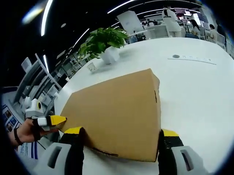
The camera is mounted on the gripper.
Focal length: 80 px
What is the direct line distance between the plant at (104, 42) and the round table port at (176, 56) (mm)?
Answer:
448
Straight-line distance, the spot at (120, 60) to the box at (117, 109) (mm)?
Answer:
511
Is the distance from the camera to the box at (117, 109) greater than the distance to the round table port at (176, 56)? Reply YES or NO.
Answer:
NO
